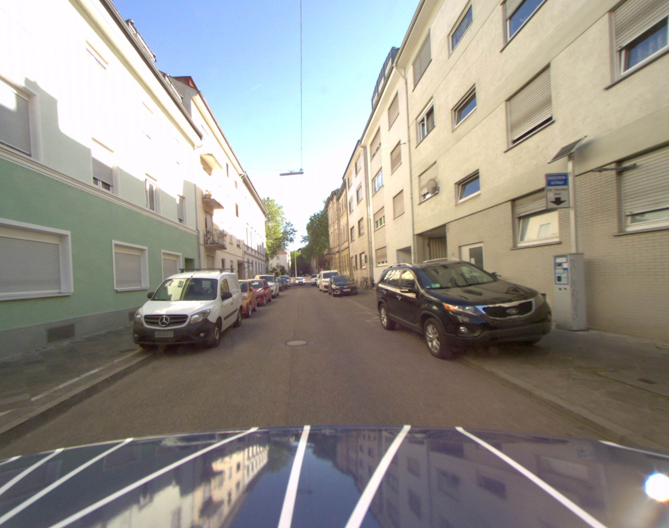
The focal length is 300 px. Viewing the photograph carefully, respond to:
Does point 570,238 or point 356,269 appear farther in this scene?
point 356,269

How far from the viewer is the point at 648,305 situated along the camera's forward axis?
5.58m

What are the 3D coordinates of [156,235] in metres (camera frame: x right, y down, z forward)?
(-7.58, -1.21, 11.96)

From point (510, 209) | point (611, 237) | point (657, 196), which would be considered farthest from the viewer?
point (510, 209)

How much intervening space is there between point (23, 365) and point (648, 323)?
11795mm

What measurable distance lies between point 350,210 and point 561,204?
27657 mm

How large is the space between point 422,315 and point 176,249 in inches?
494

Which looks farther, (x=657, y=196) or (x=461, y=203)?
(x=461, y=203)

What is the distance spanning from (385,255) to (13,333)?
1922cm

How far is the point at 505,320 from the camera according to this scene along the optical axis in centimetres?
481

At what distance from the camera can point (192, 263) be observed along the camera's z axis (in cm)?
1610

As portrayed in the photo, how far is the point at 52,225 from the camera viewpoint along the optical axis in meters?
6.73

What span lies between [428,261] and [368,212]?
10.5 m

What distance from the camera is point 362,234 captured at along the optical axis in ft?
93.7

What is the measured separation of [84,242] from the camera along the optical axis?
777 cm

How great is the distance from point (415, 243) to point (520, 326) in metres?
11.2

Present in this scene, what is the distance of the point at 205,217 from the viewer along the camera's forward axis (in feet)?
61.0

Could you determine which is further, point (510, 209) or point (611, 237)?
point (510, 209)

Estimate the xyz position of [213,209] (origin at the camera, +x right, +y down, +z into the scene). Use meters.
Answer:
(-8.49, -3.80, 20.09)

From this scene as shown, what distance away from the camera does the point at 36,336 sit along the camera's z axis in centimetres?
599

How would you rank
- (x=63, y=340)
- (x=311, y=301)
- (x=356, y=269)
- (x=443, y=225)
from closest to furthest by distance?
(x=63, y=340) < (x=443, y=225) < (x=311, y=301) < (x=356, y=269)

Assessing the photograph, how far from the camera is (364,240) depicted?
88.6 feet

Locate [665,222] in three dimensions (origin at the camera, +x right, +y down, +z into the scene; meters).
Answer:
(5.50, -0.68, 5.55)
